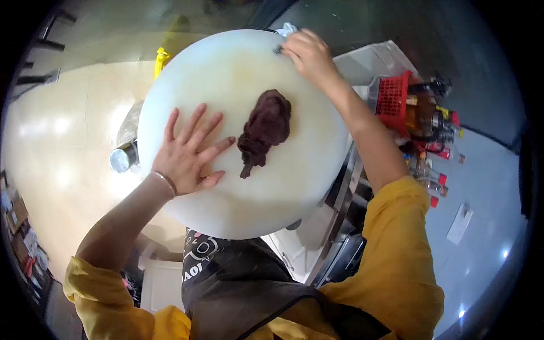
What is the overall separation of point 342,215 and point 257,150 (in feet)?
1.331

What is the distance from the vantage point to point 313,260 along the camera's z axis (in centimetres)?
65.9

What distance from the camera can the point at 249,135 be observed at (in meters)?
0.248

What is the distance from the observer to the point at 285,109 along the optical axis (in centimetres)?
25.6

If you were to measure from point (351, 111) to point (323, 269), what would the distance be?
0.610m

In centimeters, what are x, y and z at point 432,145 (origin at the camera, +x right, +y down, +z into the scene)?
(62.3, -10.7, 42.0)

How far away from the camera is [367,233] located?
0.225 metres

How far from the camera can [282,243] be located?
2.949 feet

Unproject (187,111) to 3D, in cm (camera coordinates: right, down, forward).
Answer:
(-12.3, -9.7, 23.7)

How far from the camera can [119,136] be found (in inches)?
12.94

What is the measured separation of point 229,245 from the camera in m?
0.465

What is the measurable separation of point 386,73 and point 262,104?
1.407 ft

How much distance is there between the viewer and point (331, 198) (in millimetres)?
613

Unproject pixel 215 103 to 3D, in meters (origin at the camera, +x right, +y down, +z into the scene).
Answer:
(-0.080, -0.111, 0.249)

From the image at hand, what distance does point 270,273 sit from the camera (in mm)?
334
